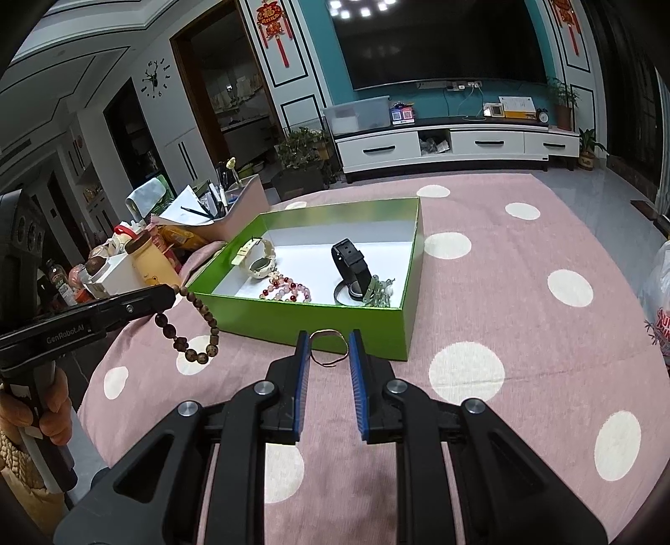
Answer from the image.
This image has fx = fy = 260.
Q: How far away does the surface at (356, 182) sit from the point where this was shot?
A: about 75.1in
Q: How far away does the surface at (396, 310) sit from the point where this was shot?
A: about 7.3in
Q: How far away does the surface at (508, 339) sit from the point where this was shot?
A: about 8.1in
